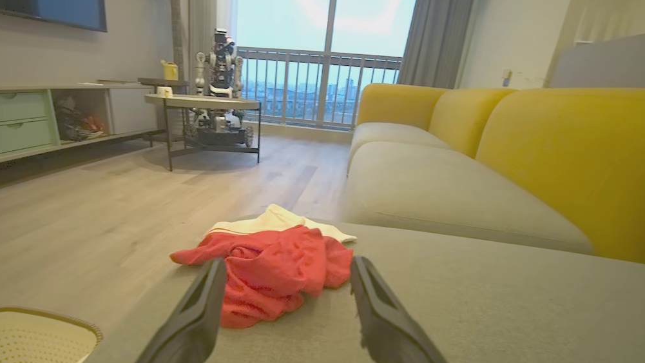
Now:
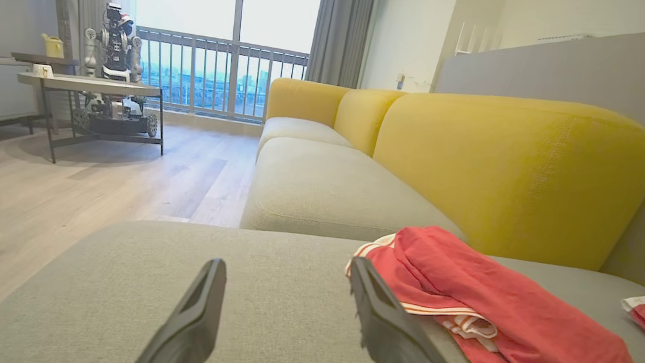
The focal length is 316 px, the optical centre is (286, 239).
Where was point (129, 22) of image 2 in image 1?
[231, 44]
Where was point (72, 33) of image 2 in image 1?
[184, 57]
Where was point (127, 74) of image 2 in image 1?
[229, 91]
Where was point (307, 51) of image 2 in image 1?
[400, 54]
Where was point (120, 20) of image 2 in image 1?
[224, 42]
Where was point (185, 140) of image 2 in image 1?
[278, 148]
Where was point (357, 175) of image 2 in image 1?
[460, 176]
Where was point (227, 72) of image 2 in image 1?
[318, 83]
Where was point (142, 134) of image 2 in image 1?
[240, 144]
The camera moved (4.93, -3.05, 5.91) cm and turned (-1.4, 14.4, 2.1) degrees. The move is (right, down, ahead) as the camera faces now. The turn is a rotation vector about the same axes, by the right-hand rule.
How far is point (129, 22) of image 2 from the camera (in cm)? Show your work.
Match in image 1: (231, 44)
Lens distortion: too large to triangulate
Estimated depth: about 289.8 cm
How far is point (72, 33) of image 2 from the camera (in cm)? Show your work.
Match in image 1: (184, 57)
Lens distortion: too large to triangulate
Estimated depth: about 273.8 cm
